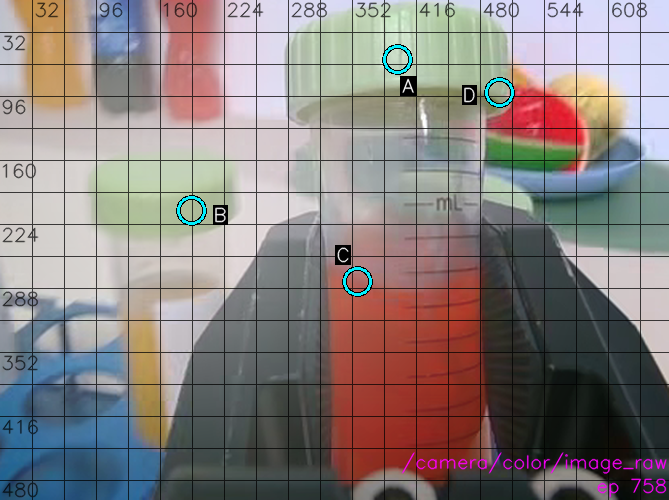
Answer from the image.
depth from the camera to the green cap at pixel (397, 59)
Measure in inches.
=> 3.0 in
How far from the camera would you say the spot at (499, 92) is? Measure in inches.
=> 3.3 in
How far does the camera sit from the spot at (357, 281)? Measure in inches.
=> 3.5 in
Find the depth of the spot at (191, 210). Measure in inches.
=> 5.5 in
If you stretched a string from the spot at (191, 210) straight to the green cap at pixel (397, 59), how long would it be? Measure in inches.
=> 2.9 in
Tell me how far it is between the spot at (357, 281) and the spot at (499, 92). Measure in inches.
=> 1.3 in
